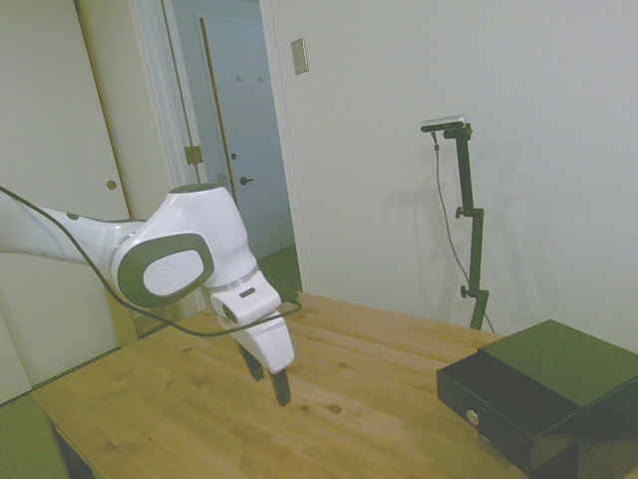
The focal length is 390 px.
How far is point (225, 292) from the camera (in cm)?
52.3
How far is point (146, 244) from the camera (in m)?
0.448
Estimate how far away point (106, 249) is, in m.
0.512
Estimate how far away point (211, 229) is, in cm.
49.4
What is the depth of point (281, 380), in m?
0.575
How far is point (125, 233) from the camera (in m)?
0.507
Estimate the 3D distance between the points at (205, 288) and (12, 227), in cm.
22.6
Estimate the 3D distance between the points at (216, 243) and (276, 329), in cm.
13.5
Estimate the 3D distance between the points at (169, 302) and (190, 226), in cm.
9.5
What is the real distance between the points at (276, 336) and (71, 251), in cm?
28.3
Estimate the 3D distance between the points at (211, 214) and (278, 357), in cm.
20.5
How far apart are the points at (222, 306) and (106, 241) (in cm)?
17.8
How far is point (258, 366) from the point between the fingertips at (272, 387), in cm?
4.5
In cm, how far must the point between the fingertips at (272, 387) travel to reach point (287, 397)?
4.9
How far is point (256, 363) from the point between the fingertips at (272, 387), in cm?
4.9
